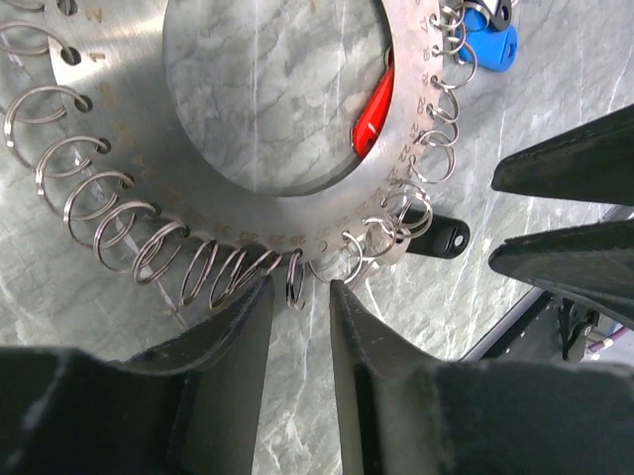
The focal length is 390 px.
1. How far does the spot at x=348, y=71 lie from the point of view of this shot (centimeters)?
Roughly 14.9 cm.
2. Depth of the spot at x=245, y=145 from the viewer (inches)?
Roughly 5.3 in.
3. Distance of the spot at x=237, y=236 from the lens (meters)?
Roughly 0.138 m.
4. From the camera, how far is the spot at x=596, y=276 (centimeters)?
Roughly 10.4 cm.
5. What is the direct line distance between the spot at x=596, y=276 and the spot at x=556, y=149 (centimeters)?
Roughly 4.2 cm.
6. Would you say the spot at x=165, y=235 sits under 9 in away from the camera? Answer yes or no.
Yes.
